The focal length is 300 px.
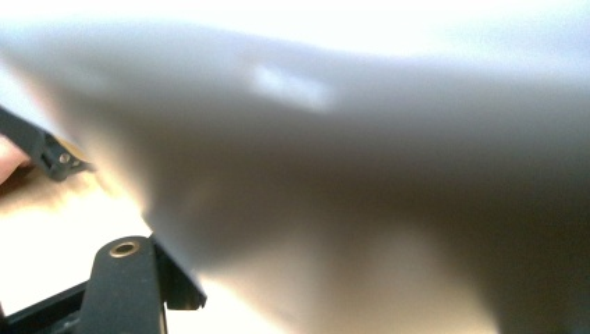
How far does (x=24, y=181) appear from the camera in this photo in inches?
9.45

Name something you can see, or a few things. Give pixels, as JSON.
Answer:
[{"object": "white-capped bottle", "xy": [361, 173]}]

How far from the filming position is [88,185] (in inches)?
9.40

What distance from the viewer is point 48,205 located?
22.9cm
